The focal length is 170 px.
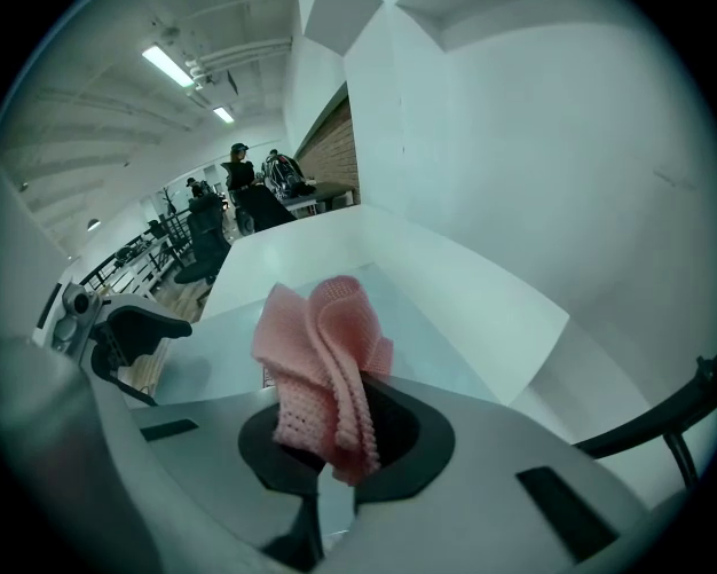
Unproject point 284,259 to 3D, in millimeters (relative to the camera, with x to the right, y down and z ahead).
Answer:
(-187, -69, 415)

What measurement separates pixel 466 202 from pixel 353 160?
3.950 ft

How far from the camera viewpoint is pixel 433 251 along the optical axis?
0.37 meters

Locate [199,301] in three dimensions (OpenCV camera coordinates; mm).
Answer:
(-1835, 175, 1591)

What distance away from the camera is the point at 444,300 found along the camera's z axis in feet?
0.81

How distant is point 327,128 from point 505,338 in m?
2.14

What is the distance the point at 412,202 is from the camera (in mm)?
490

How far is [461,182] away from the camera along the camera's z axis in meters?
0.32

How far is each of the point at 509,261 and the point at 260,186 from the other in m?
1.45

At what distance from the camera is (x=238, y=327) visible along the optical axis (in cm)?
18.6

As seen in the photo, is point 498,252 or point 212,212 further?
point 212,212

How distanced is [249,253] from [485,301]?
1.999 feet

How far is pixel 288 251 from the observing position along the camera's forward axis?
1.472ft

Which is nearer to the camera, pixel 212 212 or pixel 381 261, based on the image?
pixel 381 261

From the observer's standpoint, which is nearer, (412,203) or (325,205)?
(412,203)

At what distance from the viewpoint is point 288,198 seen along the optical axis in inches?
53.75

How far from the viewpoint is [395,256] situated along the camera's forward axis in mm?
365

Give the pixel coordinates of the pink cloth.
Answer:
(318, 358)
